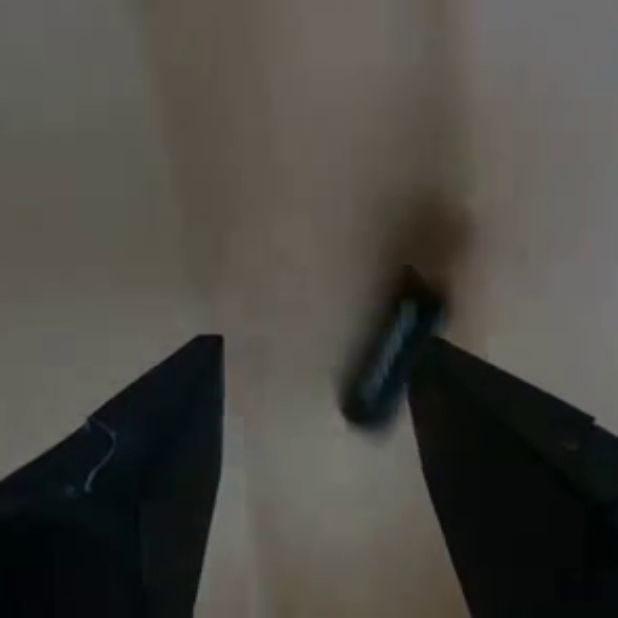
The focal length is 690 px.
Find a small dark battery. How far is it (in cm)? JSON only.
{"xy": [387, 356], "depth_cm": 12.6}
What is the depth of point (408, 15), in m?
0.11
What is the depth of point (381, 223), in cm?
11.8
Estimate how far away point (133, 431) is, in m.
0.07
